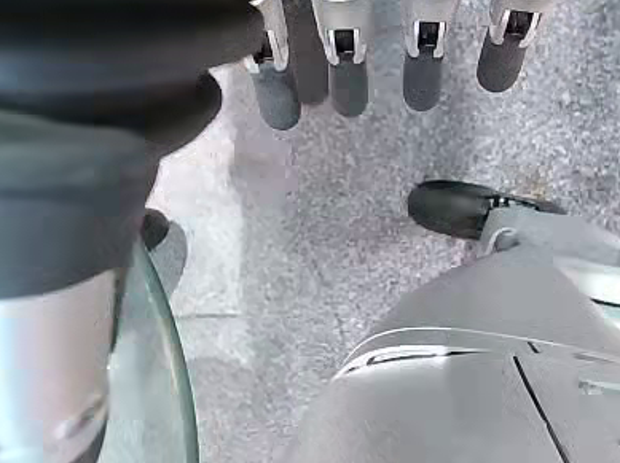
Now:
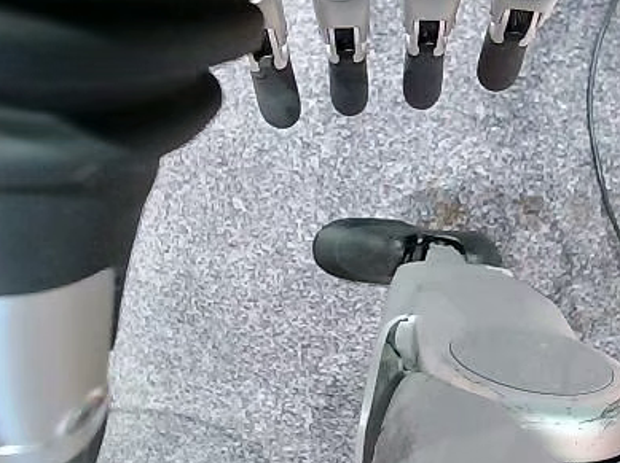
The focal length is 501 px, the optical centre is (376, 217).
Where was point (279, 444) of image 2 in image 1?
hidden
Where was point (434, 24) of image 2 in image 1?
on the gripper
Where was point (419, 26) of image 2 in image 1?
on the gripper
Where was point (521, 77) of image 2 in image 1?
[606, 70]
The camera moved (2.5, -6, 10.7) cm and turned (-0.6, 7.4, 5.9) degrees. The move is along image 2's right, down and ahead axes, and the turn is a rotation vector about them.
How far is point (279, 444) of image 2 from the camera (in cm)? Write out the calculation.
In image 1: hidden, so can't triangulate
Depth: about 55.7 cm
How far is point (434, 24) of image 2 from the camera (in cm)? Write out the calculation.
In image 1: it moves with the camera, so can't triangulate
Depth: about 15.7 cm
